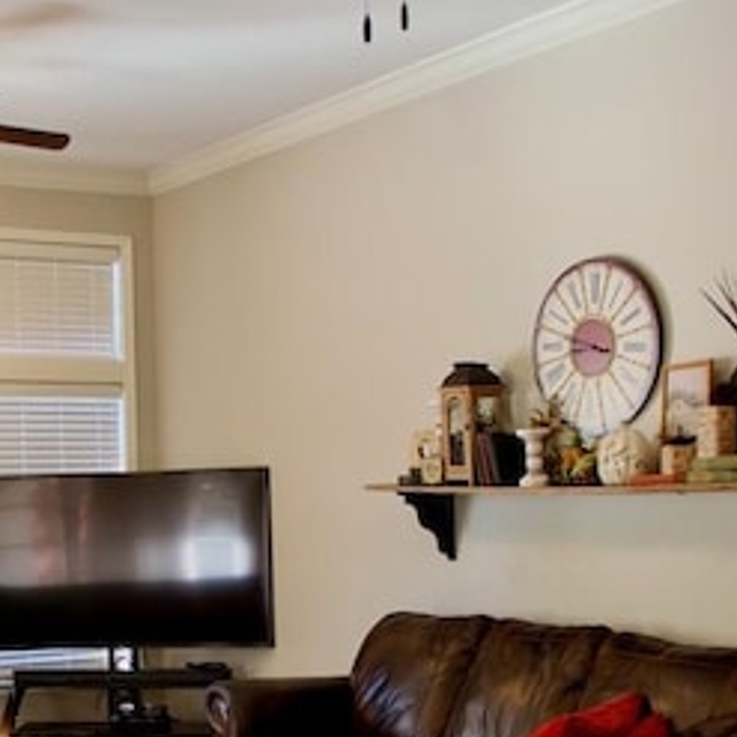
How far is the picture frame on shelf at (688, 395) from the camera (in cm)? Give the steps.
Edges: (690, 361), (688, 438)
Actual size ≈ 23.9 cm
Size in pixels = sqrt((690 - 688)^2 + (438 - 361)^2) = 77 px
Focal length ≈ 1460 px
Depth = focal length * actual size / size in pixels = 1460 * 23.9 / 77 = 453.2 cm
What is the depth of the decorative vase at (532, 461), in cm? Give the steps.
Edges: (533, 426), (533, 488)
Actual size ≈ 21.0 cm
Size in pixels = 488 - 426 = 62 px
Depth = focal length * actual size / size in pixels = 1460 * 21.0 / 62 = 494.5 cm
